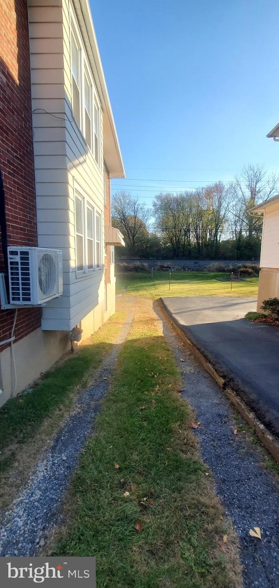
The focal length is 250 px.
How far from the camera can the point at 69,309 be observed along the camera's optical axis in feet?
13.6

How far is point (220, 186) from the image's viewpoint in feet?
127

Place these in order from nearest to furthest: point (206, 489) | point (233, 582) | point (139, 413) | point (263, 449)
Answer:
point (233, 582) → point (206, 489) → point (263, 449) → point (139, 413)

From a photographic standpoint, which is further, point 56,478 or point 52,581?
point 56,478

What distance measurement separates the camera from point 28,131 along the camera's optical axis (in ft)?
12.0

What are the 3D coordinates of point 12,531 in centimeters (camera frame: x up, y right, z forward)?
(-172, -92, 179)

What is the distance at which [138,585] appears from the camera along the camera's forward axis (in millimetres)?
1456

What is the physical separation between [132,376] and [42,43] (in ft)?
17.6

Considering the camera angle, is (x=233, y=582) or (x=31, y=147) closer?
(x=233, y=582)

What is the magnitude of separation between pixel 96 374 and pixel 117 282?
74.4 feet

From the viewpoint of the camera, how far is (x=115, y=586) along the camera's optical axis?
1.46 m

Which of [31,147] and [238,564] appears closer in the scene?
[238,564]

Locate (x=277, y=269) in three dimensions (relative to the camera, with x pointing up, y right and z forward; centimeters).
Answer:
(86, 478, 858)

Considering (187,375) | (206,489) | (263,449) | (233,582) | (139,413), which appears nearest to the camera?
(233,582)

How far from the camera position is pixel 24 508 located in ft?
6.46

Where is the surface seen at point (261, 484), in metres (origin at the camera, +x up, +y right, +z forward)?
(-1.70, 1.08, 2.20)

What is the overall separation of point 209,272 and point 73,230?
3182 centimetres

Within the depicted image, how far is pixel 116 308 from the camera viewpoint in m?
13.6

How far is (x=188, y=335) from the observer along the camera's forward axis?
21.7 ft

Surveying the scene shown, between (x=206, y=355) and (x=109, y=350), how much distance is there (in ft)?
7.84

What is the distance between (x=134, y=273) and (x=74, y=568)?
30.0m

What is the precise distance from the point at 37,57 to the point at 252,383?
5.85 metres

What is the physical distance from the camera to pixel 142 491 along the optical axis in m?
2.07
